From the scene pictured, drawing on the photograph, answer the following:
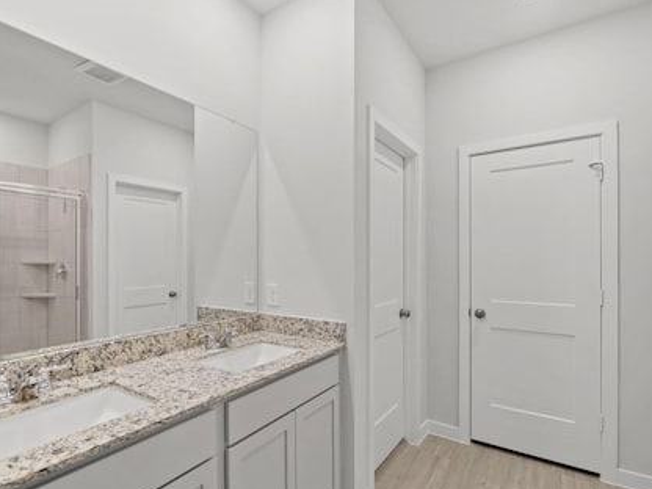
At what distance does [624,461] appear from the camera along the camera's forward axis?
2297 mm

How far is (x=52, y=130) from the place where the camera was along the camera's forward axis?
133 cm

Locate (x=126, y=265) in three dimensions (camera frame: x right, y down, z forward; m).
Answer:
(-0.87, 0.09, 1.58)

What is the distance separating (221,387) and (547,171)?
7.77 ft

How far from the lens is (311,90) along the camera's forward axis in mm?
2088

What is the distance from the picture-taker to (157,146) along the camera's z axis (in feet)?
5.68

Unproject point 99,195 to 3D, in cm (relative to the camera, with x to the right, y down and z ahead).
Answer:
(-92, -20, 148)

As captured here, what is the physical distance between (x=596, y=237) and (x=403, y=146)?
1265 millimetres

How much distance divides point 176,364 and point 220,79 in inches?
57.8

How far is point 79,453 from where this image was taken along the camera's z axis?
808mm

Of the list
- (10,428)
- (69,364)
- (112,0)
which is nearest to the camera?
(10,428)

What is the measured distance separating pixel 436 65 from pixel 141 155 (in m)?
2.27

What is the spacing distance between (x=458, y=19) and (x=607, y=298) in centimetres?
189

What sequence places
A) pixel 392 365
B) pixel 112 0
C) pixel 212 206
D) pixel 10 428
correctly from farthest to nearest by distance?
1. pixel 392 365
2. pixel 212 206
3. pixel 112 0
4. pixel 10 428

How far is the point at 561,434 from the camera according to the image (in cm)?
246

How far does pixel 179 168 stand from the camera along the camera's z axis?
182cm

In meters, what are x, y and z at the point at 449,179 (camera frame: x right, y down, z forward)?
(0.88, -0.47, 2.87)

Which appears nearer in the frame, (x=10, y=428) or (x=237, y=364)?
(x=10, y=428)

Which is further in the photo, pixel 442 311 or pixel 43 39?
pixel 442 311

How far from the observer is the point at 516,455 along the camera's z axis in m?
2.59

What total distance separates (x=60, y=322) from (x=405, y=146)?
85.1 inches

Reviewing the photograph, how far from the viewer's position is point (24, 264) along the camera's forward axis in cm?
126

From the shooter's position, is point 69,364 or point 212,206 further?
point 212,206
